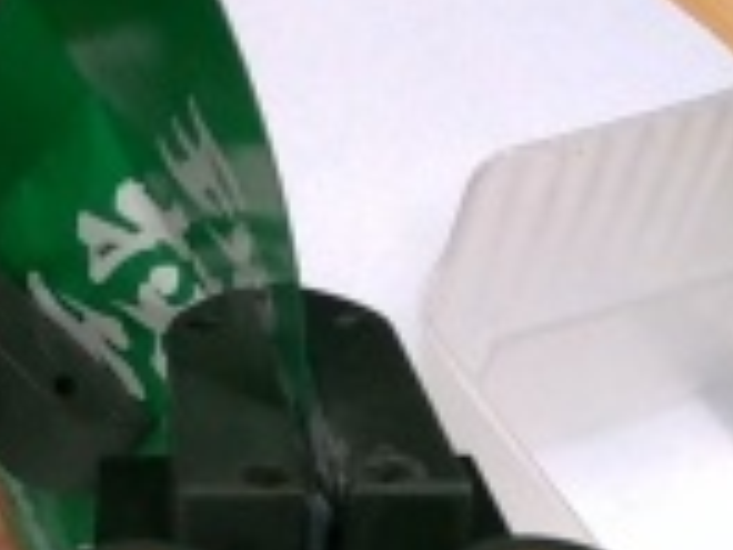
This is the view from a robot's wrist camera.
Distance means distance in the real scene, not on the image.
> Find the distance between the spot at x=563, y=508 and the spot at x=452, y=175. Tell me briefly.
~189mm
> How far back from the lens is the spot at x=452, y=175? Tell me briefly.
That's 476mm.
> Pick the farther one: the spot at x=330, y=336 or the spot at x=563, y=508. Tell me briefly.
It's the spot at x=563, y=508.
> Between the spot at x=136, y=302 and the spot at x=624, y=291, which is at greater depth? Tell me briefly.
That's the spot at x=624, y=291.
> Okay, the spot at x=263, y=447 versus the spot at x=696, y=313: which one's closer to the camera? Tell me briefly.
Should be the spot at x=263, y=447.
